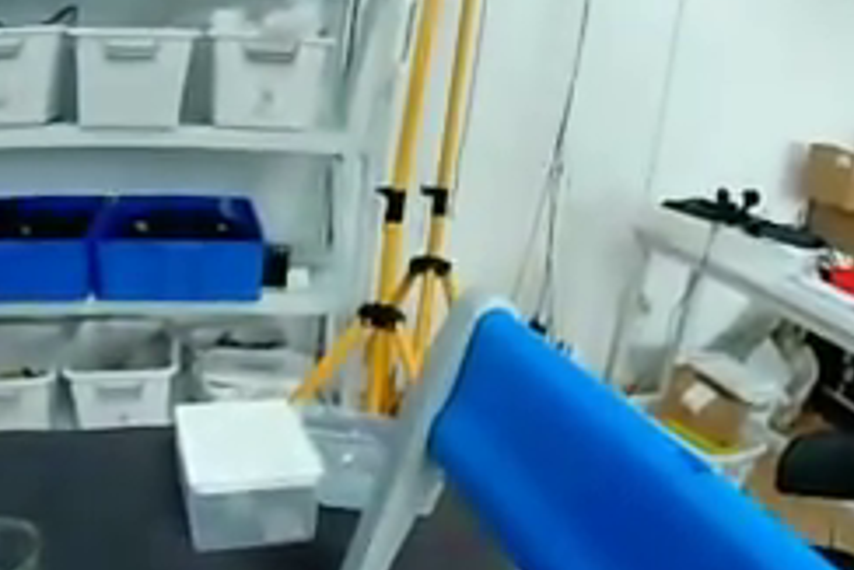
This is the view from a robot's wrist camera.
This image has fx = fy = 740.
the white box @ column 246, row 456 physical width ... 106mm.
viewer distance to the white box @ column 246, row 456 ... 565mm.
